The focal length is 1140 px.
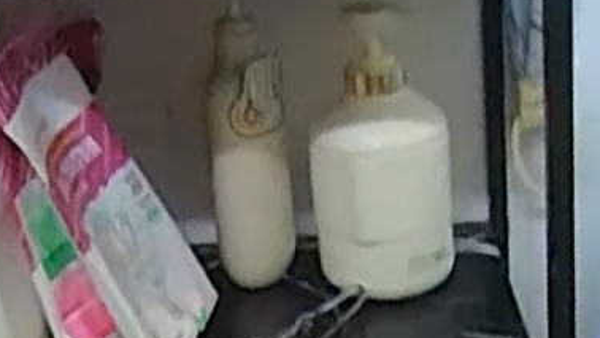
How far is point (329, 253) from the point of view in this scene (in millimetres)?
874

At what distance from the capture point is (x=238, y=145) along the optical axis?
32.20 inches

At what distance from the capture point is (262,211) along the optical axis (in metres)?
0.846

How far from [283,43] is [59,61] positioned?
173mm

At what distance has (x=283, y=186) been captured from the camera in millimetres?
840

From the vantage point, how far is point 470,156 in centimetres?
90.9

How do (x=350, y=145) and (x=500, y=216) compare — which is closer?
(x=350, y=145)

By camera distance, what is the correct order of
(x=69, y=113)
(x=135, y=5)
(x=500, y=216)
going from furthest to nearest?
(x=500, y=216) → (x=135, y=5) → (x=69, y=113)

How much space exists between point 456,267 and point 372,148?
125 millimetres

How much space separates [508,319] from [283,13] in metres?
0.270

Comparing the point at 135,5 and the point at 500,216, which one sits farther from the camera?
the point at 500,216

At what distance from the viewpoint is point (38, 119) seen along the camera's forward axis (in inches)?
27.39

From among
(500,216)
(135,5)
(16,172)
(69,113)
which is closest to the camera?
(16,172)

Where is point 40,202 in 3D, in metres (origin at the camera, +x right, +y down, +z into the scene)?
(-0.143, 0.018, 0.641)

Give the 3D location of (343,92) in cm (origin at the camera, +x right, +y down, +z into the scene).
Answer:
(3.1, -5.3, 79.8)

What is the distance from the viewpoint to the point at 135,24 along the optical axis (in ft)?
2.674

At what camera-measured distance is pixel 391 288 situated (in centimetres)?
82.7

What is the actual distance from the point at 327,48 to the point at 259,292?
0.685 ft

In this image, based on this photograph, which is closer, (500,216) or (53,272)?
(53,272)

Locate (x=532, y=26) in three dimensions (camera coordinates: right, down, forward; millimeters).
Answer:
(156, -96, 754)

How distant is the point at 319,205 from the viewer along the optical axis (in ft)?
2.847

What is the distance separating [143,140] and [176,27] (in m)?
0.108

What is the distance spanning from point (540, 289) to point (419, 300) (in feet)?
0.789
